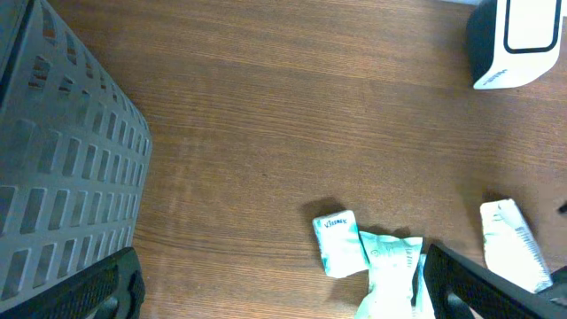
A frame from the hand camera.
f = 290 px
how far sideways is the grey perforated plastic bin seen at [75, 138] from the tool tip Left: 15.6 centimetres.
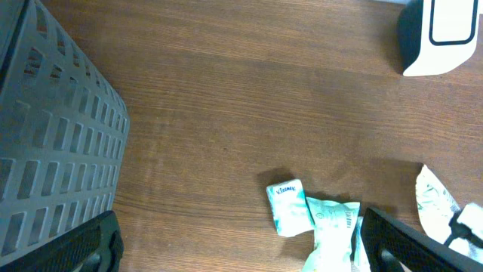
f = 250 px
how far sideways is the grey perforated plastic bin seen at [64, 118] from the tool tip Left: 15.6 centimetres.
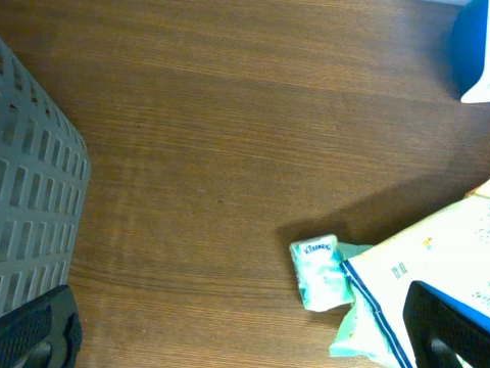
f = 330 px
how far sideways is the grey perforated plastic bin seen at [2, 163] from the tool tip Left: 15.2 centimetres.
